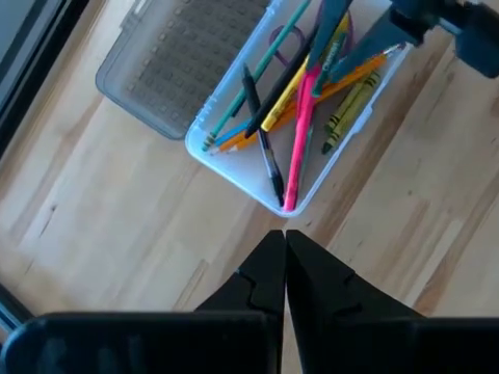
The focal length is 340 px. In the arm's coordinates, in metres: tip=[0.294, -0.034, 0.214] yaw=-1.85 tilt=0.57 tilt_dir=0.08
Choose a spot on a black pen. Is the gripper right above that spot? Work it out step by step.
Black pen: pixel (247, 81)
Where the gripper would land: (320, 250)
Gap right in the picture ≈ -0.063 m
Gap up in the picture ≈ 0.161 m
Picture right, in the arm's axes = (cos(yaw), sin(yaw)) = (cos(-1.85), sin(-1.85)) = (-0.276, -0.961)
Picture up, in the arm's axes = (-sin(yaw), cos(yaw)) = (0.961, -0.276)
Move = gap right · picture right + gap up · picture up = -0.063 · (-0.276, -0.961) + 0.161 · (0.961, -0.276) = (0.172, 0.016) m
New position = tip + move = (0.294, -0.034) + (0.172, 0.016) = (0.466, -0.018) m
Length of the move = √(0.172² + 0.016²) = 0.173 m
Lined up (within 0.02 m)? 0.173 ≥ 0.02, so no
